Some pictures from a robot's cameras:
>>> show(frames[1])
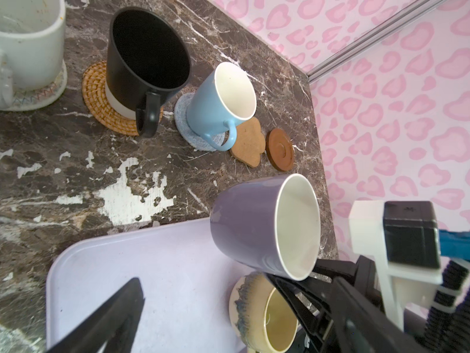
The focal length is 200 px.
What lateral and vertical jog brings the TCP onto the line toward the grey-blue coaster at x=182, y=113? Left: 86 millimeters; up: 26 millimeters
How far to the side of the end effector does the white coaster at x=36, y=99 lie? Left: 220 millimeters
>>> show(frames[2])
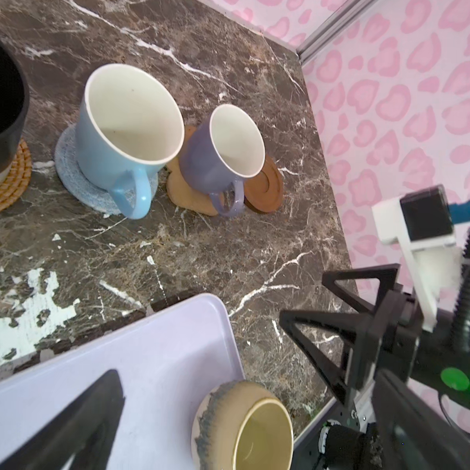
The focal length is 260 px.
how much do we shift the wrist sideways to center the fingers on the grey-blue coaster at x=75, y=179 Left: 174 millimeters
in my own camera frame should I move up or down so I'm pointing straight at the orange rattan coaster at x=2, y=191 Up
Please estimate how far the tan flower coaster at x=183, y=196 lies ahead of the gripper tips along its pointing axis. ~281 millimeters
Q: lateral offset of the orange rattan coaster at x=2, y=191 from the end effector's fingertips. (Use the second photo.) Left: 215 millimeters
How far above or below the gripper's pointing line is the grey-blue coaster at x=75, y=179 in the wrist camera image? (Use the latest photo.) Up: 13 millimeters
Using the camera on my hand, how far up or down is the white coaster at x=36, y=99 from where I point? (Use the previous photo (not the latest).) Up: 61 millimeters
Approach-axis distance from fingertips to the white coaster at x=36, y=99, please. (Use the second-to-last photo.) ~176 millimeters
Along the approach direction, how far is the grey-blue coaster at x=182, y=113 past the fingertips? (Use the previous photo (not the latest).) ~296 millimeters
